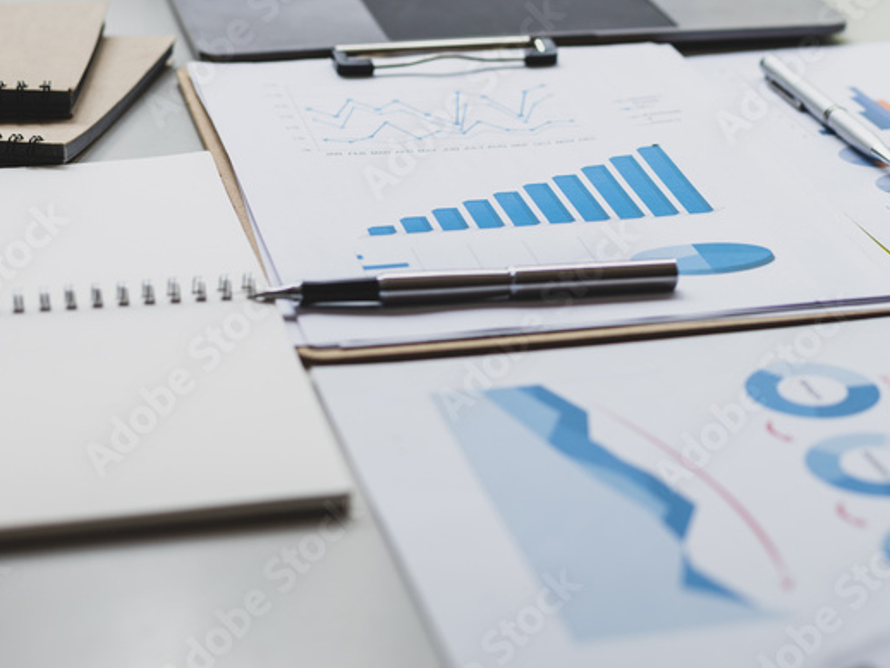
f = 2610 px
Prompt: The black pen located at (x=487, y=285) width, in millimetres? Digits only.
Response: 9

Prompt: Need to know how long the black pen located at (x=487, y=285) is before moving on. Report lengths in millimetres. Digits only.
Response: 139

